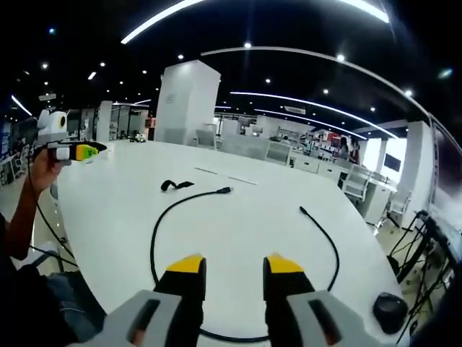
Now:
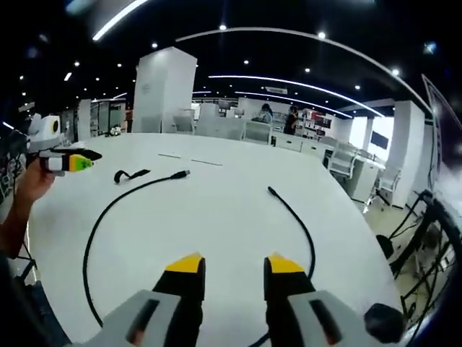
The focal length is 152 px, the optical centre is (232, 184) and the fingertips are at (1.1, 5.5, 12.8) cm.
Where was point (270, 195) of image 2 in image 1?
[302, 214]
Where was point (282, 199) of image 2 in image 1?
[313, 219]
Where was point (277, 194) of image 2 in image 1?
[308, 214]
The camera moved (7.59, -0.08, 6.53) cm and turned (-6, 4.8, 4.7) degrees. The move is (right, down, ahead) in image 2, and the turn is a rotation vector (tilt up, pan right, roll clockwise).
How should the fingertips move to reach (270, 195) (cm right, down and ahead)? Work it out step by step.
Same point in image 1: (302, 214)
Lens distortion: too large to triangulate
Estimated depth ~ 35.2 cm
Right of the camera ~ 9.0 cm
Down from the camera ~ 2.7 cm
From the fingertips = (right, down, depth) - fingertips = (9.0, 2.7, 35.2) - (1.1, 5.5, 12.8) = (7.9, -2.8, 22.4) cm
If I closed now, would that point be between the fingertips? no
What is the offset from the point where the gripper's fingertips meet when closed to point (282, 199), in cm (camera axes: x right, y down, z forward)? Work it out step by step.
Same point in image 1: (313, 219)
Lens distortion: too large to triangulate
Estimated depth ~ 33.0 cm
Right of the camera ~ 11.3 cm
Down from the camera ~ 3.4 cm
From the fingertips = (right, down, depth) - fingertips = (11.3, 3.4, 33.0) - (1.1, 5.5, 12.8) = (10.2, -2.1, 20.2) cm
If I closed now, would that point be between the fingertips? no
